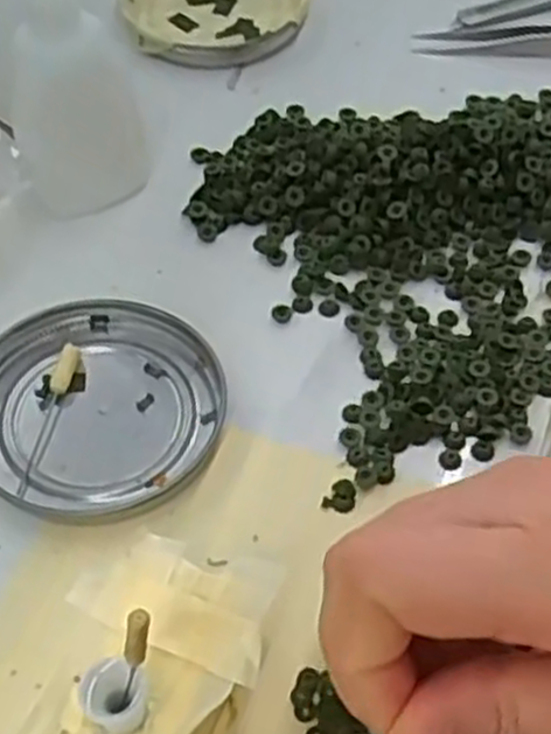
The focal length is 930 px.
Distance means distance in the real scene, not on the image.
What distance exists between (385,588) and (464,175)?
0.21 m

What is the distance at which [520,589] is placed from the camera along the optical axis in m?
0.18

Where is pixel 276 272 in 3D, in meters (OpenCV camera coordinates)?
(0.001, -0.032, 0.332)

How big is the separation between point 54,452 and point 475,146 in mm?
188

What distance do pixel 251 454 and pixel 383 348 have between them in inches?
2.31

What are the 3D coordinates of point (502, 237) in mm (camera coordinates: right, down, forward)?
(83, -46, 339)

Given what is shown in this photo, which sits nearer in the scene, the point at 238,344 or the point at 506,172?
the point at 238,344

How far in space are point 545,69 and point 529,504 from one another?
0.28 m

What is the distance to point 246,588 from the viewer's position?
0.23 meters

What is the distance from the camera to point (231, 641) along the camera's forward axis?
0.21 m

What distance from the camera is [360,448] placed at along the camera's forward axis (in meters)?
0.29

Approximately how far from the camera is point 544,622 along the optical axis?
0.582 feet

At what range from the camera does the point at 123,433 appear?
0.29m

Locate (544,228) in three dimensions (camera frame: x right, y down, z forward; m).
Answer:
(0.098, -0.049, 0.339)

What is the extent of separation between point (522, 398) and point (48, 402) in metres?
0.15

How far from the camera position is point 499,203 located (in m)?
0.34

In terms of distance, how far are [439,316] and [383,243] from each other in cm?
3.6

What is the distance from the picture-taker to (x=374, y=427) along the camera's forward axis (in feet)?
0.95

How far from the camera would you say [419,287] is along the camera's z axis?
1.071ft
